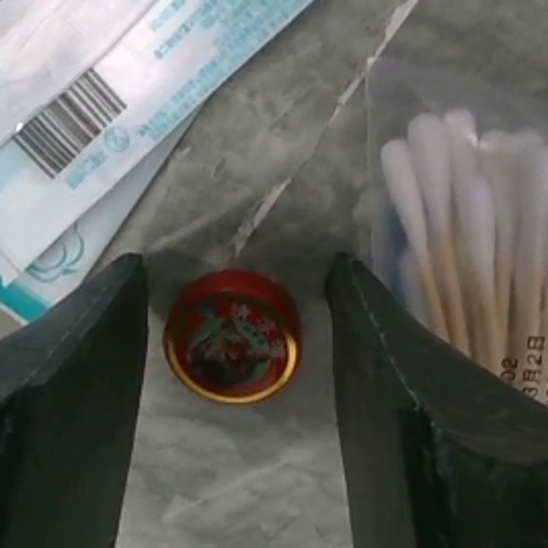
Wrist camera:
Prompt: Would a 6 cm slot accommodate the small red tin widthwise?
Response: Yes.

